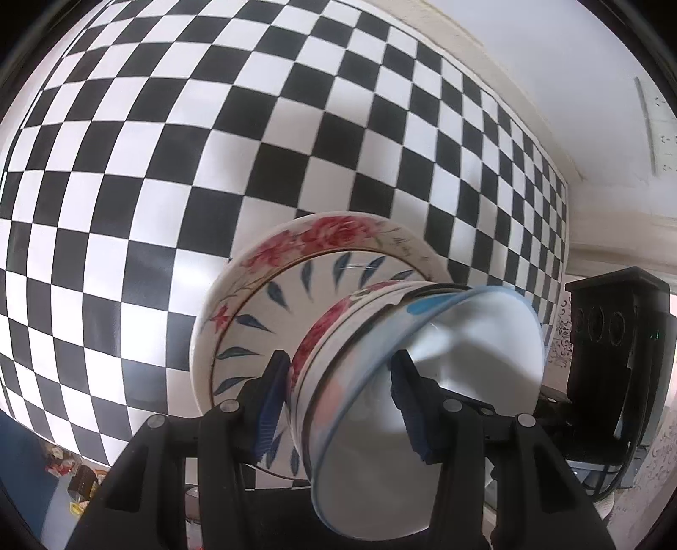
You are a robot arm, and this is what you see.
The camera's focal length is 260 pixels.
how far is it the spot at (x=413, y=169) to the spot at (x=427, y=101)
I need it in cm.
Approximately 8.3 centimetres

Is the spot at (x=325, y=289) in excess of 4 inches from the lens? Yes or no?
Yes

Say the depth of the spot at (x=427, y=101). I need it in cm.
Approximately 19.6 centimetres

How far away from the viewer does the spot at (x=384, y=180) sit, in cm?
Approximately 19.3 centimetres

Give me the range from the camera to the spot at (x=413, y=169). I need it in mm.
Approximately 202 millimetres

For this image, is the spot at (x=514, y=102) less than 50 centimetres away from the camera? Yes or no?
Yes

